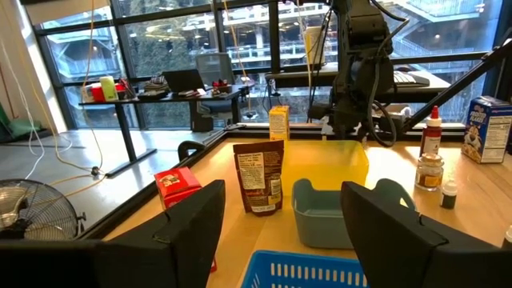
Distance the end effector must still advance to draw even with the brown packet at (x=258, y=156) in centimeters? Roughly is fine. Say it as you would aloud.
Twenty-eight centimetres.

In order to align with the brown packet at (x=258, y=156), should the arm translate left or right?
Left.

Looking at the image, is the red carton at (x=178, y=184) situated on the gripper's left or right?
Left.

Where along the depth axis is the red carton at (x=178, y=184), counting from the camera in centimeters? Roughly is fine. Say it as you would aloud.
Twenty-nine centimetres.

